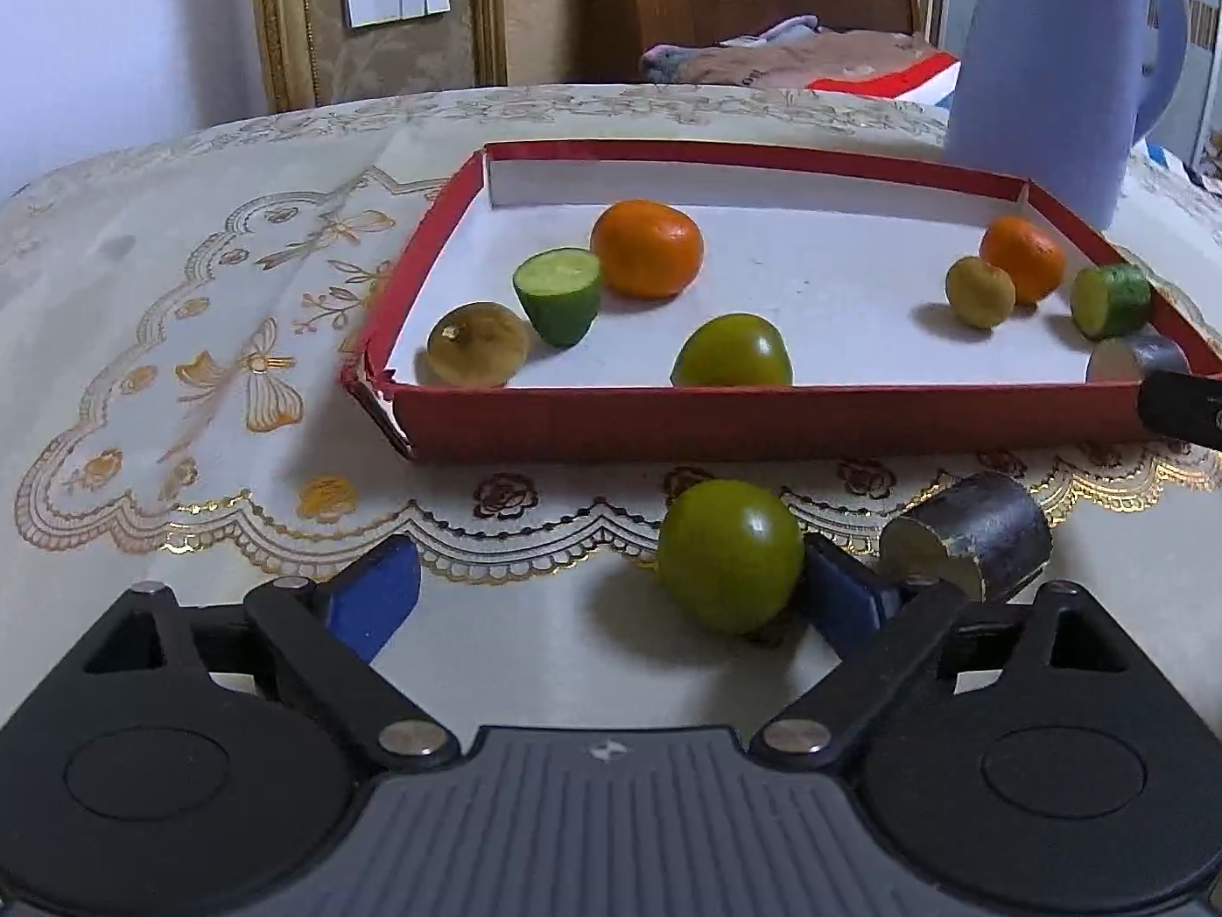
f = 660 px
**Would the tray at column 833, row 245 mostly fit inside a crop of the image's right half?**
yes

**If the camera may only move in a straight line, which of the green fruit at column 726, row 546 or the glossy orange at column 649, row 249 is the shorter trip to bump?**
the green fruit

